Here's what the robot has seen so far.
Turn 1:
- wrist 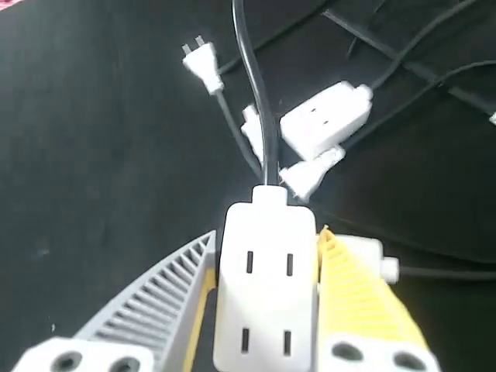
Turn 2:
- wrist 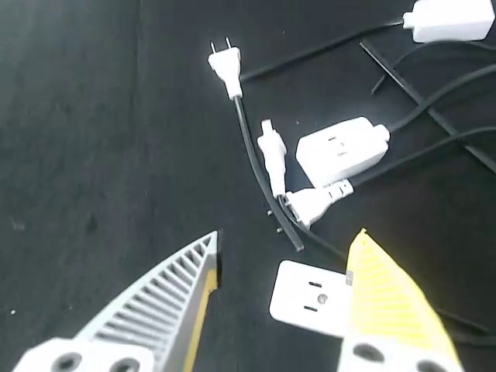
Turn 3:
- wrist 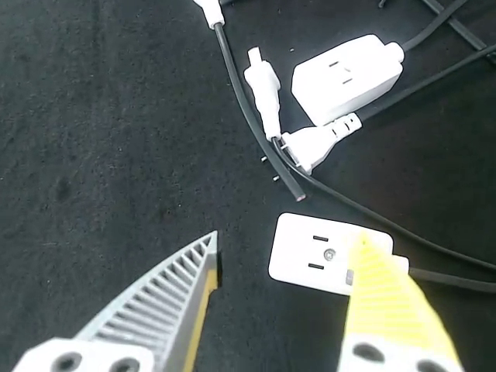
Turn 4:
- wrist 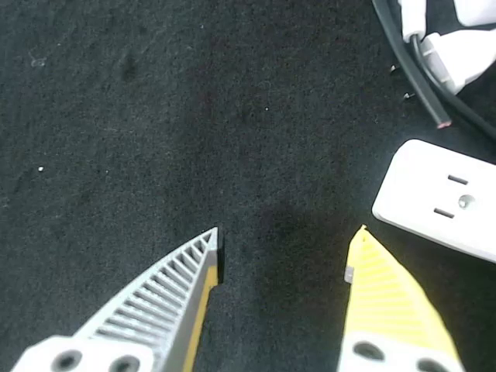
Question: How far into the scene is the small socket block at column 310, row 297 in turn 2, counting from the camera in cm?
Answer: Estimated at 16.9 cm.

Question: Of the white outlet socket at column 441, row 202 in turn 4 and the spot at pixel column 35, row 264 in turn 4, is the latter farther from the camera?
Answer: Yes

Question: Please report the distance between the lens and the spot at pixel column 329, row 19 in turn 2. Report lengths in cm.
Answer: Estimated at 27.5 cm.

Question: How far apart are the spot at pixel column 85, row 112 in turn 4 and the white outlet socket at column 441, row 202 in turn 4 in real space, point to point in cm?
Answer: They're about 14.9 cm apart.

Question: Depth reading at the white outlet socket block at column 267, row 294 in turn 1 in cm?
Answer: Depth: 11.3 cm.

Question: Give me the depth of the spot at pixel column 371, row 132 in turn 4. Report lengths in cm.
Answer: 13.6 cm.

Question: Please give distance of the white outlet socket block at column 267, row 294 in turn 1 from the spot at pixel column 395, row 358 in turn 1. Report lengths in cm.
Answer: Approximately 4.6 cm.

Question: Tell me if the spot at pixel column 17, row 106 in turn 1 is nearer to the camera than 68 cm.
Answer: Yes

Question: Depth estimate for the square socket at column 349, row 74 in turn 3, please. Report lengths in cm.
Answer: Estimated at 16.7 cm.

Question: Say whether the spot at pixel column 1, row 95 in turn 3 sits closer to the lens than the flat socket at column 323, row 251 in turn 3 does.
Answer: No

